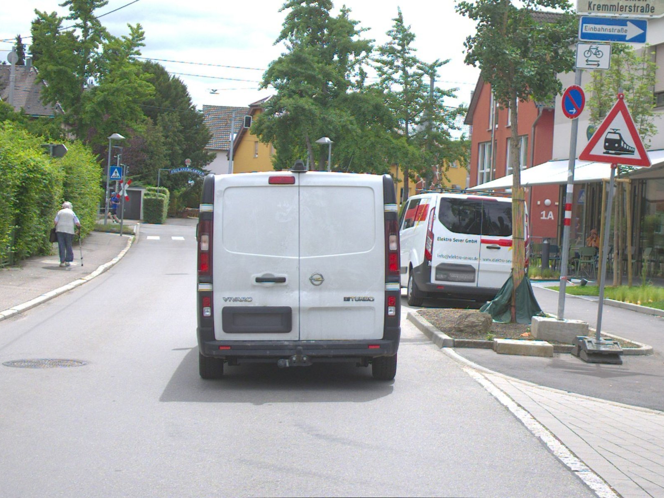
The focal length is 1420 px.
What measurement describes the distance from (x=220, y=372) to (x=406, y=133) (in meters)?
55.4

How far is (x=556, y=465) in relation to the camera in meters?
9.12

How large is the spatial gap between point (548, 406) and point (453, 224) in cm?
1156

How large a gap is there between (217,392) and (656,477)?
474 centimetres

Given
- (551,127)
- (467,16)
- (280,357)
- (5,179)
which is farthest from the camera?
(551,127)

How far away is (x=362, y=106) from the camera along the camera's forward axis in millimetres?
64617

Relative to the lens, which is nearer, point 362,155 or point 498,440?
point 498,440

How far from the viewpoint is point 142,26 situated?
6756cm

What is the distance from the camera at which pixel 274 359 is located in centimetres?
1222

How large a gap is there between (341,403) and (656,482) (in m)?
3.71

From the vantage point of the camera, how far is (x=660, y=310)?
78.7ft

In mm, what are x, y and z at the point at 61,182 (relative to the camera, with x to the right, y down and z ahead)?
(-6507, -1583, 34315)

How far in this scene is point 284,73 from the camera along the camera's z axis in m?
64.1

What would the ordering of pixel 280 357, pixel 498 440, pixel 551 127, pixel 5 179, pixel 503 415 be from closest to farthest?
pixel 498 440
pixel 503 415
pixel 280 357
pixel 5 179
pixel 551 127

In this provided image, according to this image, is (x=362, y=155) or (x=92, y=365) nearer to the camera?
(x=92, y=365)

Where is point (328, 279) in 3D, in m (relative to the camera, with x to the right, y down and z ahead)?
(-0.03, 0.26, 12.27)

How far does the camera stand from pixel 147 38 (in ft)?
221

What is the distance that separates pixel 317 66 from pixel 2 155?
39415mm

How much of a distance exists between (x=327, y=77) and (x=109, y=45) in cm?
1211

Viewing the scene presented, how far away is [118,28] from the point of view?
65008mm

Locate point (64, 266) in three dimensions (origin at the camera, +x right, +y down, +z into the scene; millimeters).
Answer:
(-6197, 399, 33044)

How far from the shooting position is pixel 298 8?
217 feet

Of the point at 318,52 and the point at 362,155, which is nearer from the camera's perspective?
the point at 318,52
